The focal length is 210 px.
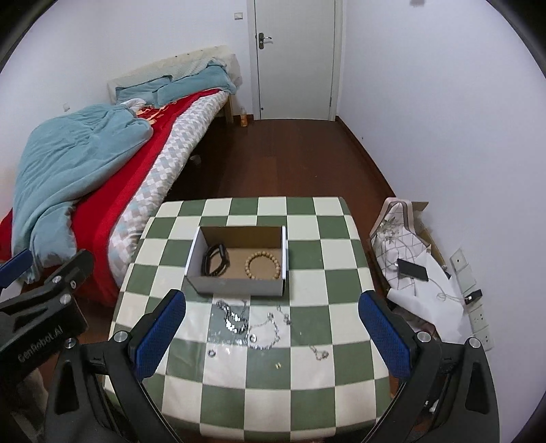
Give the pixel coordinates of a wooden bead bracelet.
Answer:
(263, 265)

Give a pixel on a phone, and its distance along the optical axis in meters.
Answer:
(413, 271), 0.674 meters

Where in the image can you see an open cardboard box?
(235,285)

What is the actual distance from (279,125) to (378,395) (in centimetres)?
228.5

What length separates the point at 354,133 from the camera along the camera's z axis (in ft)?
5.672

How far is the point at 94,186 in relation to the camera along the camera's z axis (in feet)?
1.844

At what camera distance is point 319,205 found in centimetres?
56.4

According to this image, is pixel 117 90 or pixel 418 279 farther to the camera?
pixel 117 90

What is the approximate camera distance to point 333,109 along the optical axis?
2046mm

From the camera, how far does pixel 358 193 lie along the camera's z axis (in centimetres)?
129.5

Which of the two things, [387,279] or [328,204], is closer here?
[328,204]

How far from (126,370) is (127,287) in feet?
1.539

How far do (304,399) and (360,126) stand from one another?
6.302 ft

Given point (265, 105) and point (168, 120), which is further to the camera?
point (265, 105)

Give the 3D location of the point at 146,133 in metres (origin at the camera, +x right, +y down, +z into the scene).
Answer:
(-0.595, -0.471, 0.794)

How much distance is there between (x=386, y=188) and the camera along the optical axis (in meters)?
1.263

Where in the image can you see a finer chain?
[268, 335]

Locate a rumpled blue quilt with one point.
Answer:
[75,159]

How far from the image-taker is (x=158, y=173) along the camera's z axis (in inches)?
27.47

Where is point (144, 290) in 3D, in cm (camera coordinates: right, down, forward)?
(-28.8, 13.3, 40.2)

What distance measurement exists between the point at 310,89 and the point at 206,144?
49.57 inches

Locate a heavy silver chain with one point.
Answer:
[233, 318]

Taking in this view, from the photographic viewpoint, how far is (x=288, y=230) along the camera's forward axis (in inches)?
20.04
